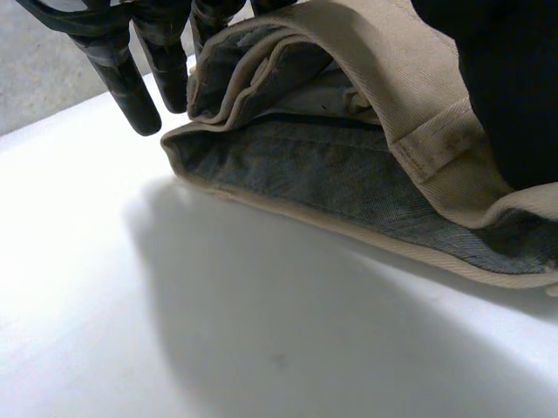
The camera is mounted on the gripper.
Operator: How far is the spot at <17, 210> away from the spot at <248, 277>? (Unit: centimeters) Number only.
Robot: 25.1
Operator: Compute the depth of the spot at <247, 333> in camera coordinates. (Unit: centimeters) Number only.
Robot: 18.6
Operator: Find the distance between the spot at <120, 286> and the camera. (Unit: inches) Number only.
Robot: 8.8
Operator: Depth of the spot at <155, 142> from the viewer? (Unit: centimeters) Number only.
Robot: 36.6
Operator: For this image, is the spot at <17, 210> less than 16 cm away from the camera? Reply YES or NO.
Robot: NO
